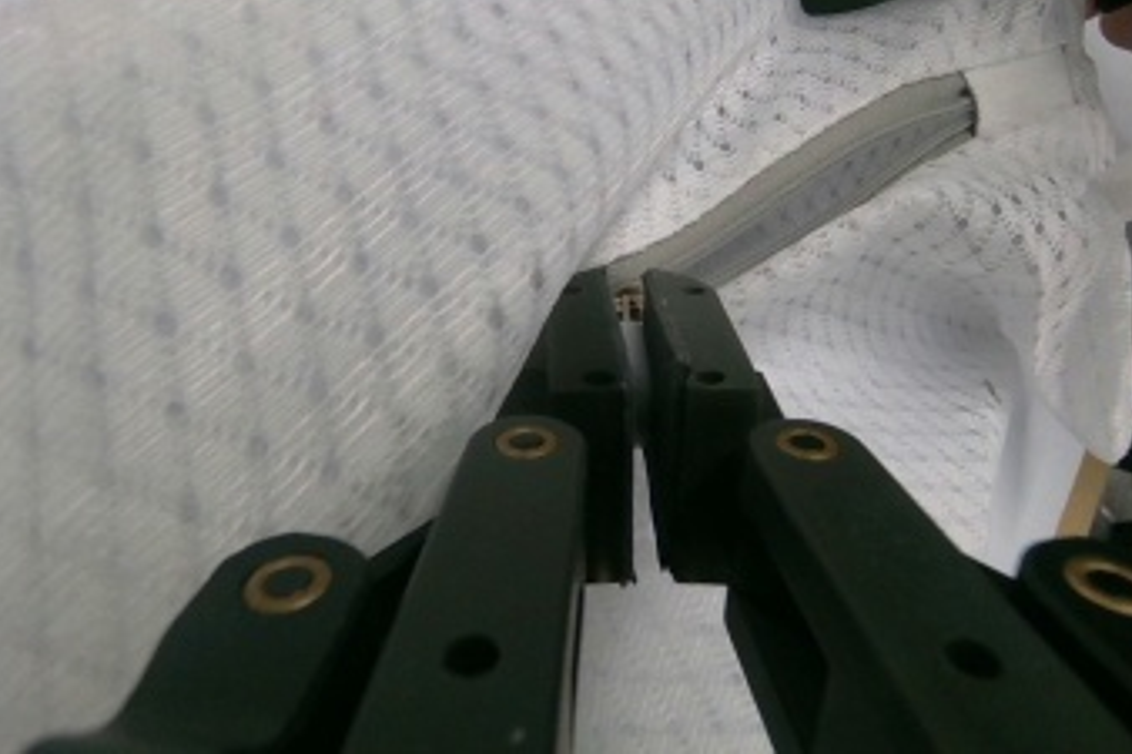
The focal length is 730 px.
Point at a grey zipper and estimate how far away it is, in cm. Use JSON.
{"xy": [892, 135], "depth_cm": 12.6}
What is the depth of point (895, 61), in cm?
13.1
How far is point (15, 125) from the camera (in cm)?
9.2
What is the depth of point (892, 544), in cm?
6.0
